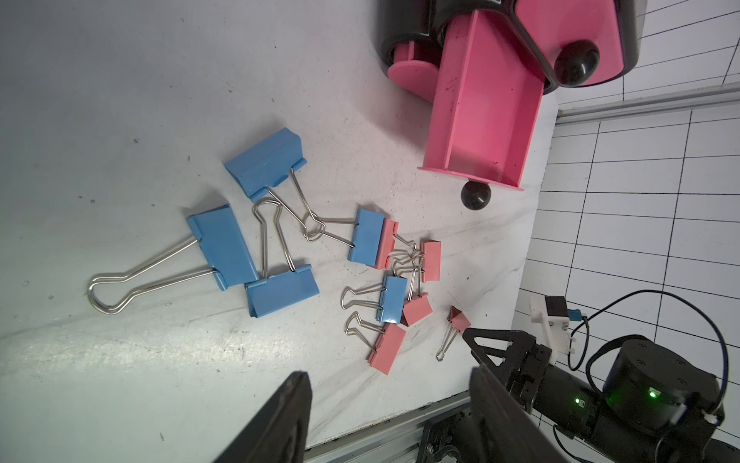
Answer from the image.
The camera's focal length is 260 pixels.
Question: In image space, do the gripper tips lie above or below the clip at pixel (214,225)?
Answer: Below

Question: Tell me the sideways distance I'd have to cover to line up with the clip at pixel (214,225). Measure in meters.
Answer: Left 0.107 meters

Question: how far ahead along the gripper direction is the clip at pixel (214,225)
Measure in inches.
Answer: 3.5 inches

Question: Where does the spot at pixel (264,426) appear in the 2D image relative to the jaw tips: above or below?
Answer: Below

